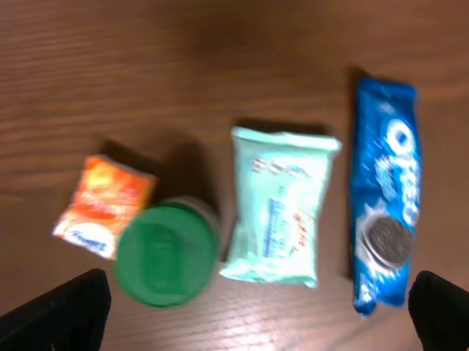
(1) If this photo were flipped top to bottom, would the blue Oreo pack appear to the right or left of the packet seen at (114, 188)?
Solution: right
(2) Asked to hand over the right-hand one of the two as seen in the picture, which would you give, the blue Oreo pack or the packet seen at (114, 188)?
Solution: the blue Oreo pack
